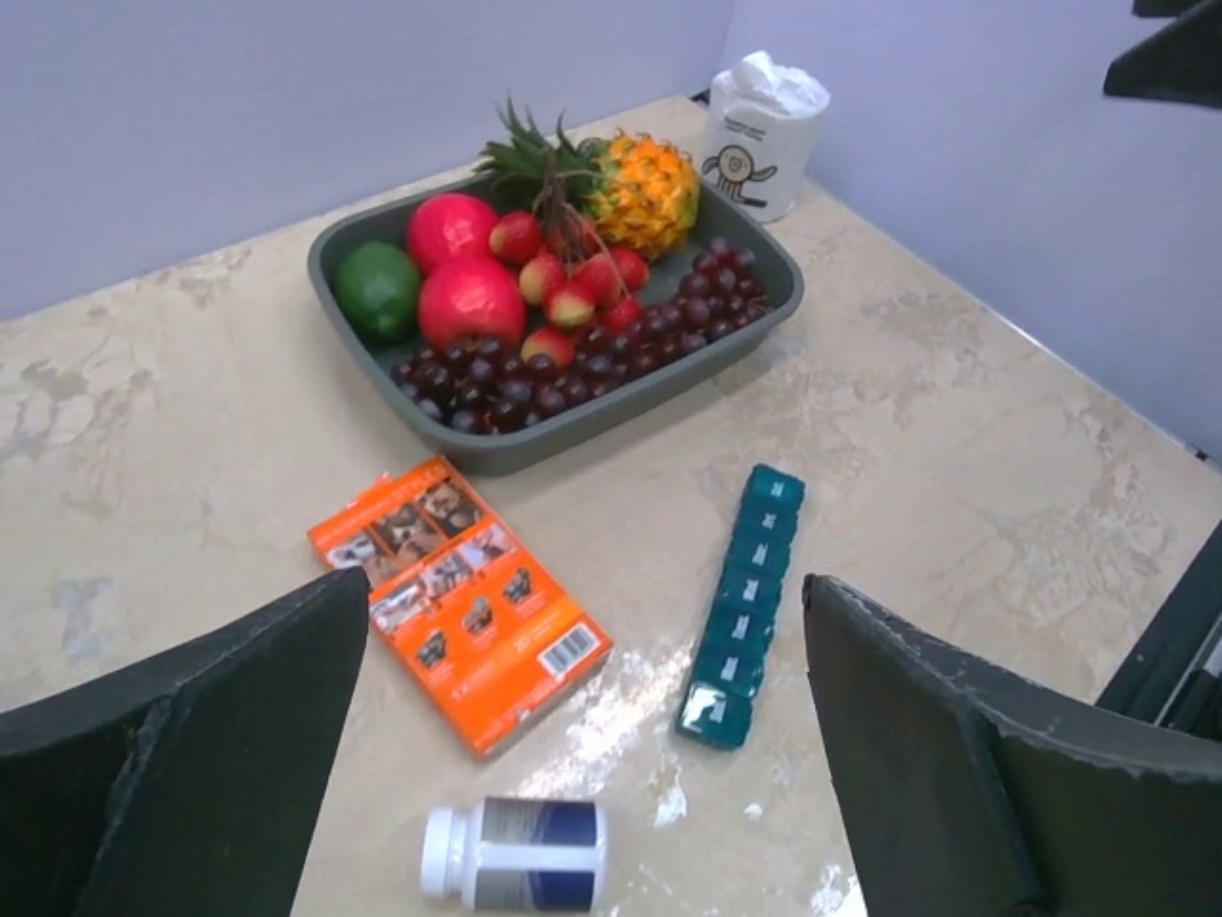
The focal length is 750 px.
Query: Tell me the distance from the viewpoint to the pill bottle. Measure in millimeters. Just the number.
Result: 345
Query: check: width of the orange box < 39 mm?
Result: No
Query: depth from camera for the orange box
Measure in millimeters. Just the number.
Result: 441
